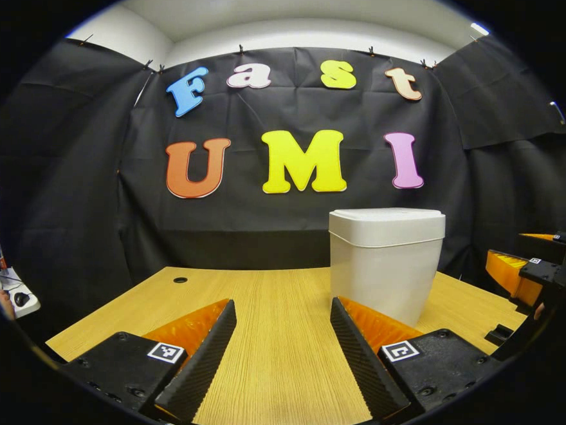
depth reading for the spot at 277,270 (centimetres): 75.6
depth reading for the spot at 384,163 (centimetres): 78.7
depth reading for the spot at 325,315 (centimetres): 41.8
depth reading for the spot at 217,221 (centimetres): 76.3
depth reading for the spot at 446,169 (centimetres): 74.2
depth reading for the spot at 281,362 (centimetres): 25.7
